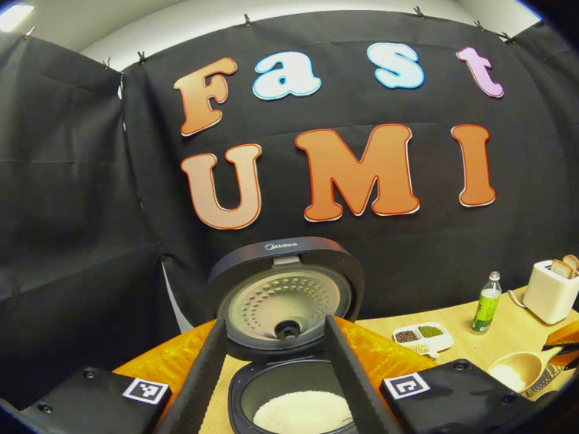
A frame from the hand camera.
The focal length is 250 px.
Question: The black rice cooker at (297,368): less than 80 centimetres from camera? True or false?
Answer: True

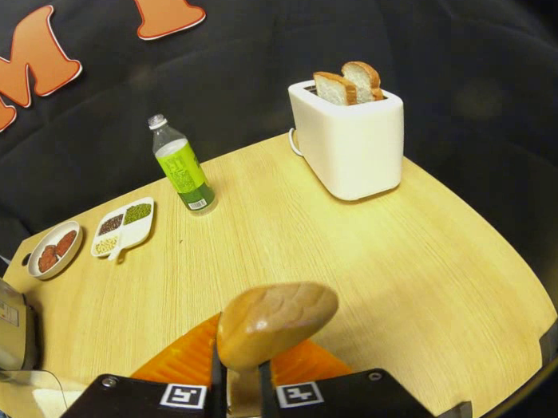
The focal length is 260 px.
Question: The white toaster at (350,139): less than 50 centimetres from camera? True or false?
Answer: True

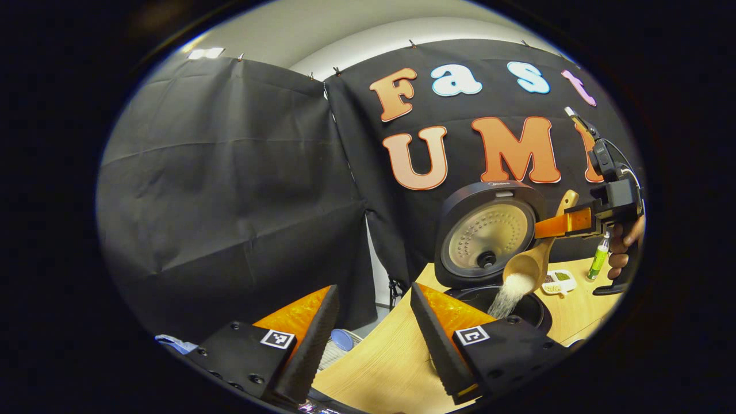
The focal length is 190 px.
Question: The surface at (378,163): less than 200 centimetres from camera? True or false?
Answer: True

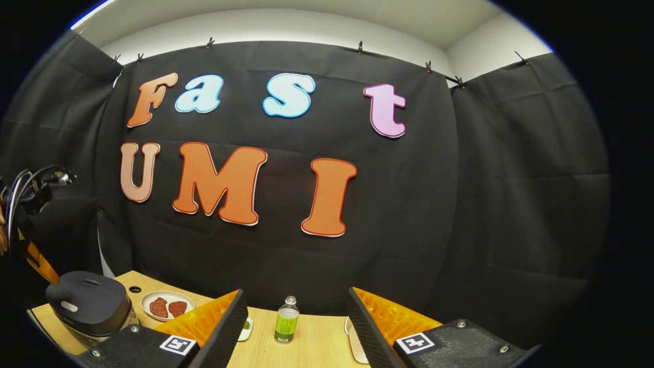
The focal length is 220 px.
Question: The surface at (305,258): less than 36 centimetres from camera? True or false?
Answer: False

